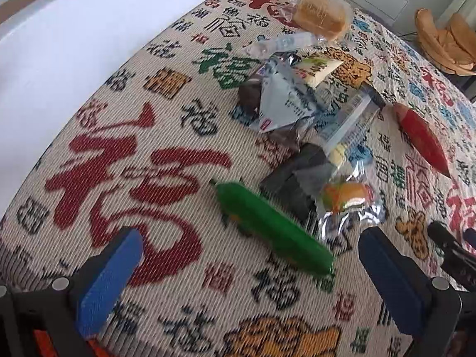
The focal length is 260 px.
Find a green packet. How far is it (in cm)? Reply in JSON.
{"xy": [273, 228], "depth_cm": 16.4}
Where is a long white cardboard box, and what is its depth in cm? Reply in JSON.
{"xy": [50, 52], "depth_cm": 11.3}
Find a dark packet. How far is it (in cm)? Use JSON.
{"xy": [293, 179], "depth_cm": 19.9}
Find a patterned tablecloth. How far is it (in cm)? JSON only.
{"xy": [163, 284], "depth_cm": 13.9}
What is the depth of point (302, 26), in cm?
34.1
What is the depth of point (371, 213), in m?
0.216
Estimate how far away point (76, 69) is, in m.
0.149
